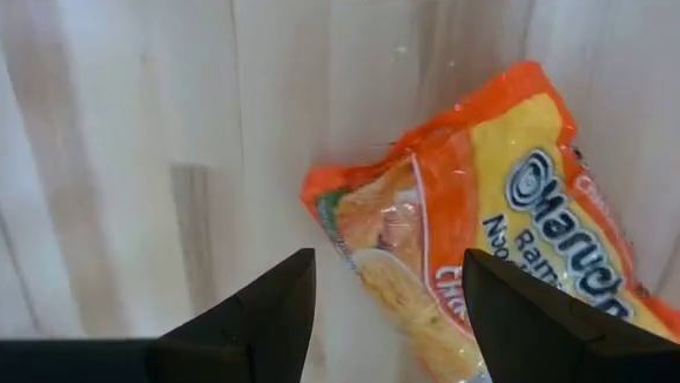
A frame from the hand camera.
1. Please report the left/right offset of the orange-red Maruchan noodle packet located at <480, 182> from the gripper. A rough figure will do. Tell me briefly.
4 centimeters to the right.
2. In camera terms, does the TCP go up or down to point at the orange-red Maruchan noodle packet located at <480, 182>? Tell me briefly.
Move up in the image.
